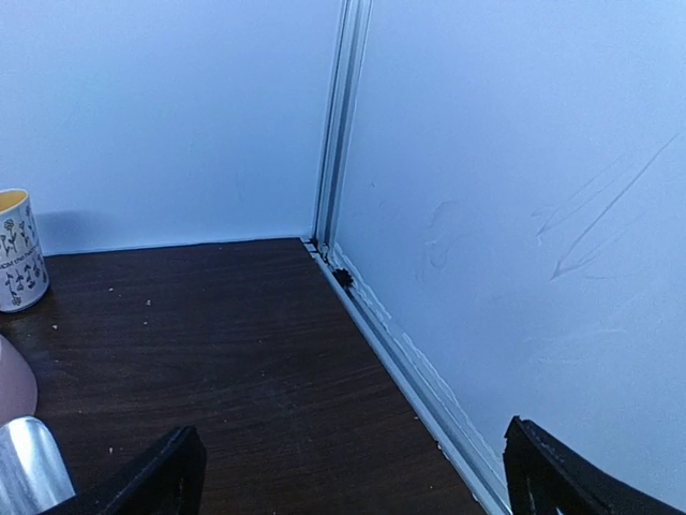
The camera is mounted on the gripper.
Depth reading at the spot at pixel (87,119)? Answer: 14.6 inches
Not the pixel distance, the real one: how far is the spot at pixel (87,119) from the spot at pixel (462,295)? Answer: 19.7 inches
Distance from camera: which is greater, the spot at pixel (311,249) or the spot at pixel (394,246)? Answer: The spot at pixel (311,249)
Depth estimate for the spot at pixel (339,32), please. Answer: 17.9 inches
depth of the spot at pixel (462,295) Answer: 12.8 inches
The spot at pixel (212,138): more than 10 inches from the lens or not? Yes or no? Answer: Yes
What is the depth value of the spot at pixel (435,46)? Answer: 12.9 inches
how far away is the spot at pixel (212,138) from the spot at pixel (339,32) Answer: 9.2 inches
